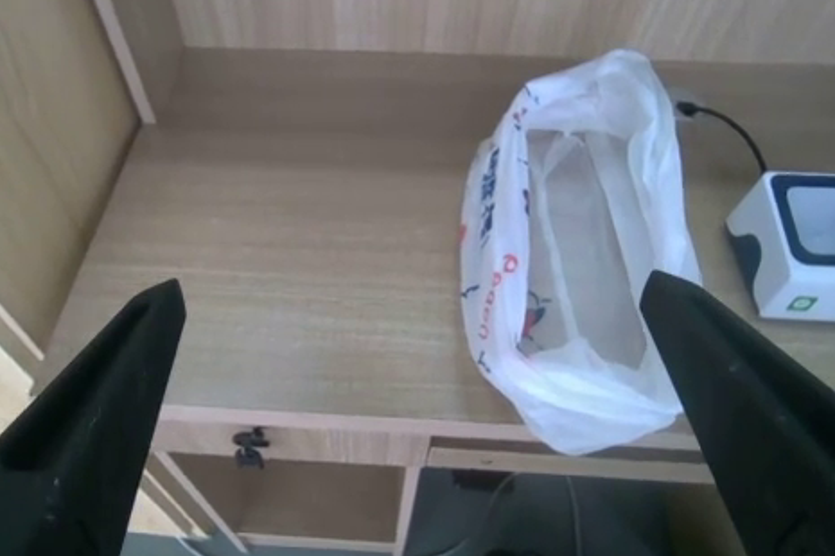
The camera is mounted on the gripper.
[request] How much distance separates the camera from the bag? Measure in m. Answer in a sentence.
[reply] The distance between the lens and the bag is 0.550 m.
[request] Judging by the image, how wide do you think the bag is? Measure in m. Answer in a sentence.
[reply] The physical width of the bag comes out to 0.168 m.
